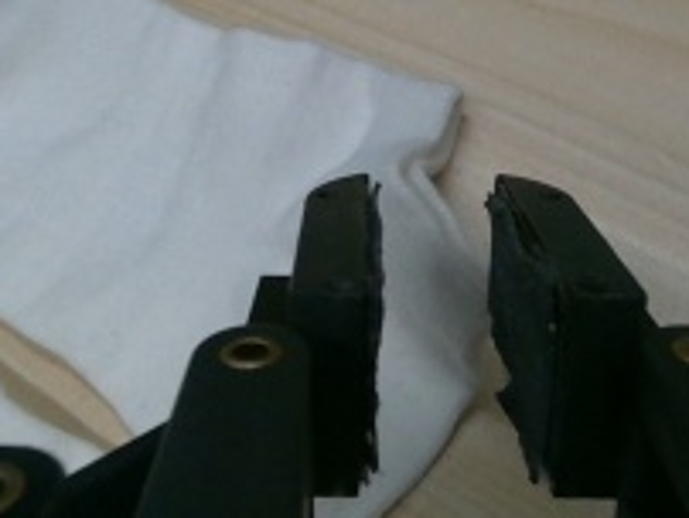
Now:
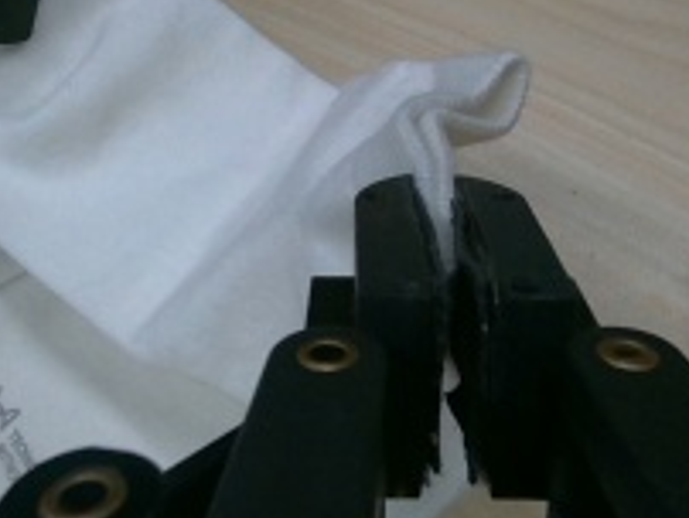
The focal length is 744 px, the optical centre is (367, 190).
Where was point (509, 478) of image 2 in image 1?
on the gripper
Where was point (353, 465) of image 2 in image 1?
on the gripper
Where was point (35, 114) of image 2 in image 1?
moved
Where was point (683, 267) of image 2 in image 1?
hidden
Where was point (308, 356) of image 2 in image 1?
on the gripper
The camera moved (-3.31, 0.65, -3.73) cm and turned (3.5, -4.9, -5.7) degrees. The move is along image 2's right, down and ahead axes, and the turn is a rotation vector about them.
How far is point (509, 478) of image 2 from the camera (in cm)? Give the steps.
Match in image 1: it moves with the camera, so can't triangulate
Depth ≈ 7.7 cm
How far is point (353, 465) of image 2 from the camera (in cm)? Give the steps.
Match in image 1: it moves with the camera, so can't triangulate
Depth ≈ 5.6 cm
